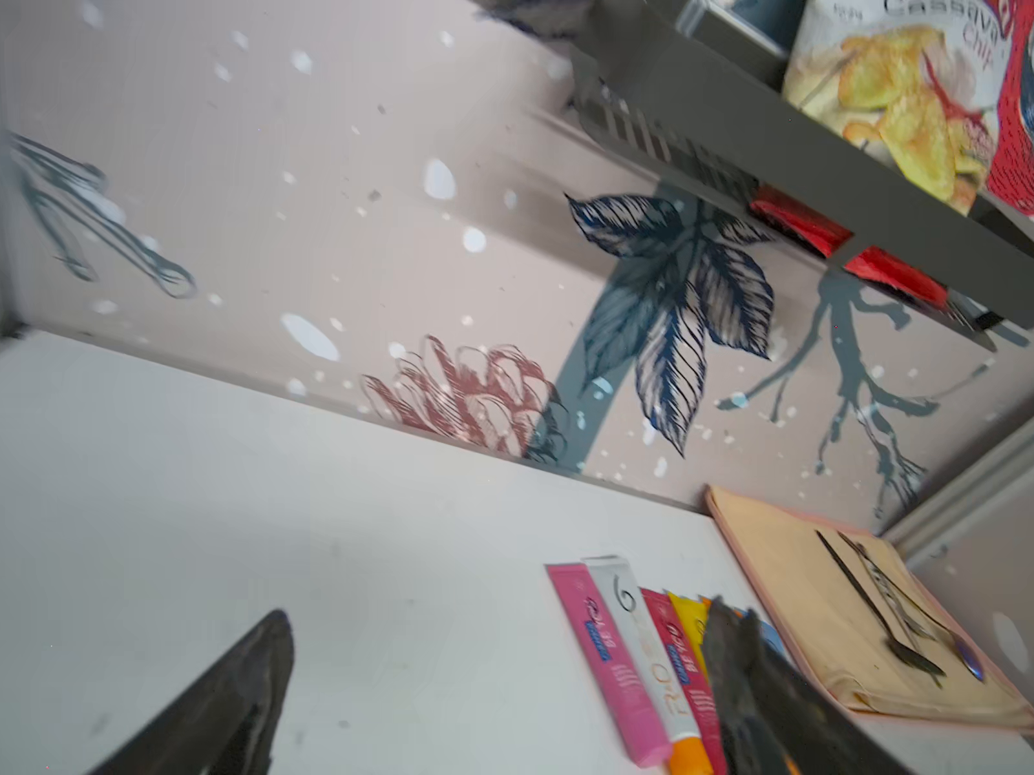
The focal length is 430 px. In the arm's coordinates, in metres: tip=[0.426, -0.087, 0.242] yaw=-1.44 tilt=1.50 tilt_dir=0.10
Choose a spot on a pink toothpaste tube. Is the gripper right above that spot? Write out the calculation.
Pink toothpaste tube: at (632, 708)
Going straight down, the gripper lands: below the image
Error right in the image: about 0.205 m
Error up in the image: about 0.105 m
Image right, in the arm's axes = (cos(yaw), sin(yaw)) = (cos(-1.44), sin(-1.44)) = (0.130, -0.991)
Image up, in the arm's axes = (-sin(yaw), cos(yaw)) = (0.991, 0.130)
Move = error right * image right + error up * image up = 0.205 * (0.130, -0.991) + 0.105 * (0.991, 0.130) = (0.131, -0.190) m
New position = tip + move = (0.426, -0.087) + (0.131, -0.190) = (0.557, -0.277) m
Length of the move = sqrt(0.131^2 + (-0.190)^2) = 0.231 m
Lined up (within 0.02 m)? 0.231 >= 0.02, so no
